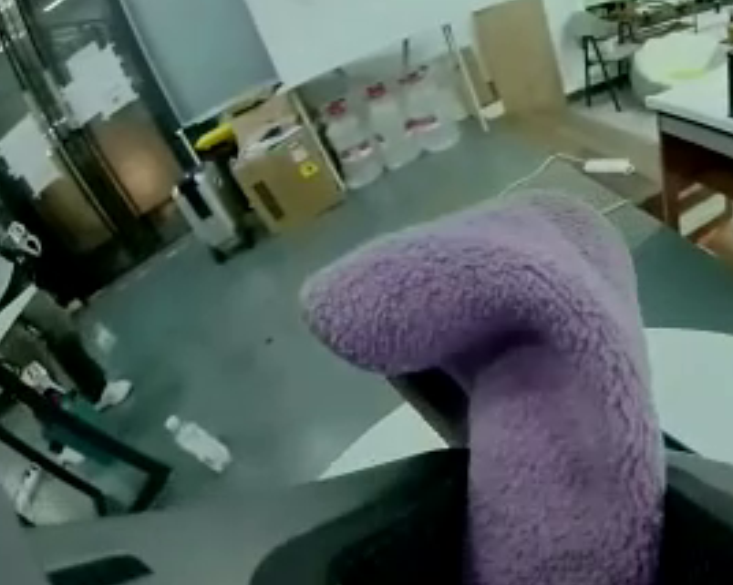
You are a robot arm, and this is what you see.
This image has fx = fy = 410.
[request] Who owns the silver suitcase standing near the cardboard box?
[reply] I can't tell from the photo who owns the suitcase.
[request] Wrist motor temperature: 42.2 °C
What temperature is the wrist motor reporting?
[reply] The wrist motor is reporting 42.2 °C.
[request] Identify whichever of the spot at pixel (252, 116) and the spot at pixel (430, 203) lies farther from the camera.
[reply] The spot at pixel (252, 116)
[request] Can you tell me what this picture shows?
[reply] A fuzzy purple item is close to the camera in a room with a greenish-grey floor, where a suitcase, cardboard boxes, large clear water jugs and a bottle lying on the floor can be seen.
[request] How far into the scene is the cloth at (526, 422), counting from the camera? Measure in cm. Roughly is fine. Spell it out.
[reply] Eight centimetres
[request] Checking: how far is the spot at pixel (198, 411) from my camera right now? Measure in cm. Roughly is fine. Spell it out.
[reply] One hundred seventy-six centimetres
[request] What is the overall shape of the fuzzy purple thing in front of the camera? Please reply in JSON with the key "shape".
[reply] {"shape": "bent, like a hook"}
